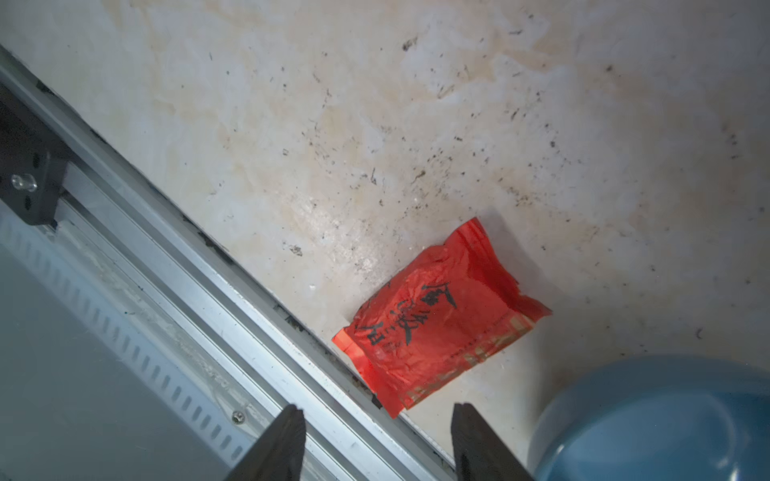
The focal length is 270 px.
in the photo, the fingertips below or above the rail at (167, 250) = below
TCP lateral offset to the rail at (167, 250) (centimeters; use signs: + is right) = -15.1
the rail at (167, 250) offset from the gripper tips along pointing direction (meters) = 0.107
